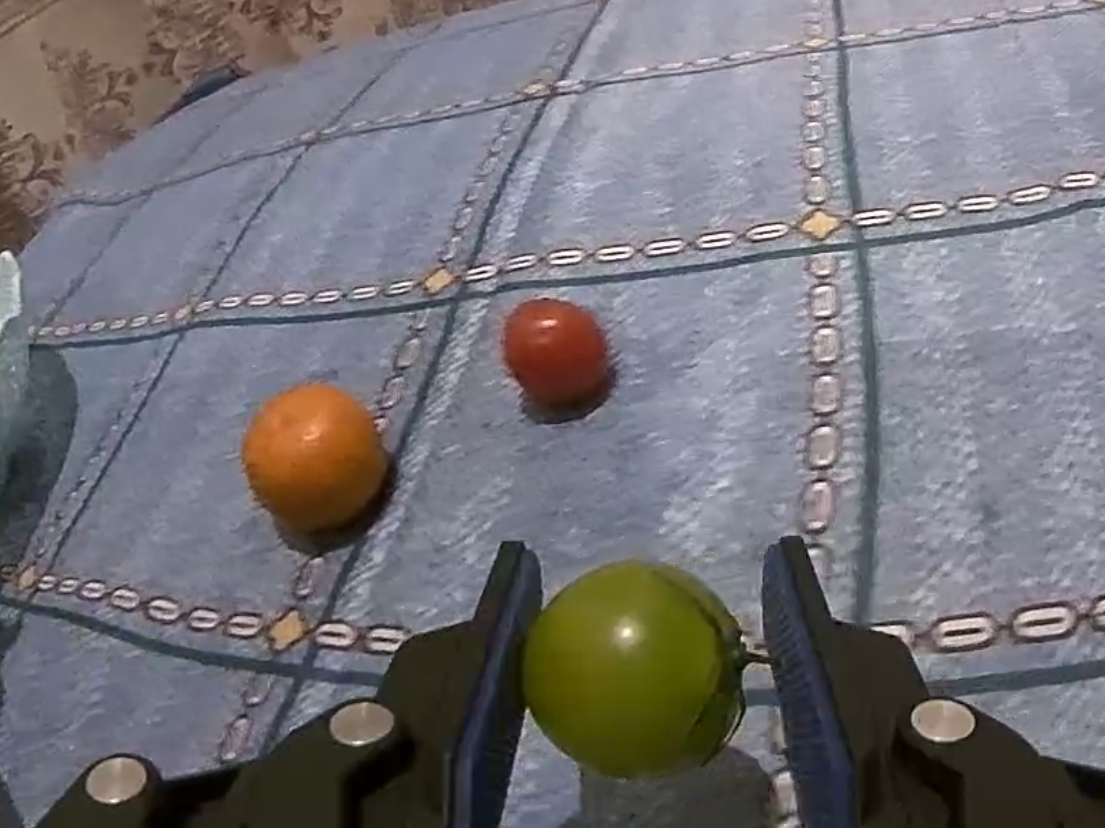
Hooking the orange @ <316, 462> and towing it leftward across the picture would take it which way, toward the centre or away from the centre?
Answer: away from the centre
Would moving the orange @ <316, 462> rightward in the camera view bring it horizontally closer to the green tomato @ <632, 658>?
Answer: yes
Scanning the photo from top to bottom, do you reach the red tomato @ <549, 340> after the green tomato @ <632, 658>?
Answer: no
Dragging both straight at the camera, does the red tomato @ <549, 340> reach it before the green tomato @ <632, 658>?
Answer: no
